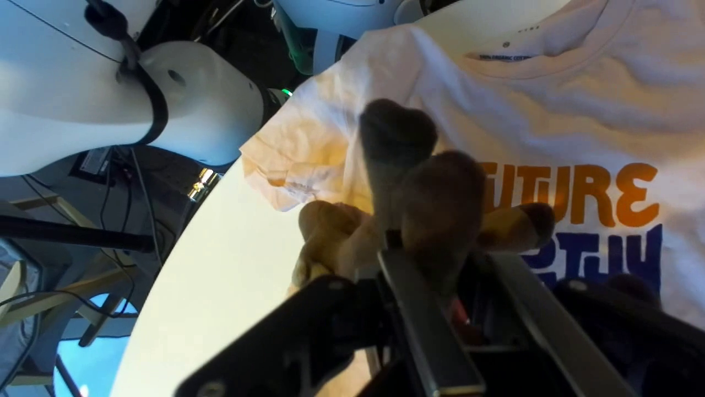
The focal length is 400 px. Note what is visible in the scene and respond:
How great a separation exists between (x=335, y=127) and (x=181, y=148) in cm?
17.2

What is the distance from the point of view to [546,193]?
27.3 centimetres

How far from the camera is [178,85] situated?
374mm

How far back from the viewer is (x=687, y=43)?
25.8cm

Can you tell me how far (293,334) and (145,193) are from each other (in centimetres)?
71.3

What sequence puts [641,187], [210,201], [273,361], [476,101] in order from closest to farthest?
[273,361], [641,187], [476,101], [210,201]

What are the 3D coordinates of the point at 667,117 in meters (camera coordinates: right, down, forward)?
(0.196, -0.052, 0.253)

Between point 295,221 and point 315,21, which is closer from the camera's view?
point 295,221

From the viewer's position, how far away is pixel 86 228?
1.935 feet

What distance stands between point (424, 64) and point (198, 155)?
0.255 meters

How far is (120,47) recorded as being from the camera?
32.4cm

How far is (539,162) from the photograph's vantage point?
0.915ft

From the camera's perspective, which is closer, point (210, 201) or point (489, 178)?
point (489, 178)

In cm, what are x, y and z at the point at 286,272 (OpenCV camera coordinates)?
(-5.9, 6.2, 35.0)

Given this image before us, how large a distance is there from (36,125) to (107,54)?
0.243ft

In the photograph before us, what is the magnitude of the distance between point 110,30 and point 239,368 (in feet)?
1.013

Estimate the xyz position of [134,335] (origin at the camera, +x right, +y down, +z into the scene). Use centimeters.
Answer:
(-22.2, 13.6, 40.9)

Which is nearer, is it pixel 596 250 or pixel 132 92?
pixel 596 250

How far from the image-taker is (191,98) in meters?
0.381

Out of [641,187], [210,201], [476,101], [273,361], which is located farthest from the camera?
[210,201]

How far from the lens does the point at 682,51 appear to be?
0.258 meters

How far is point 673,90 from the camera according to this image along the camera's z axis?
256mm

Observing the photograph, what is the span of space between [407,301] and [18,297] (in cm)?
176.7
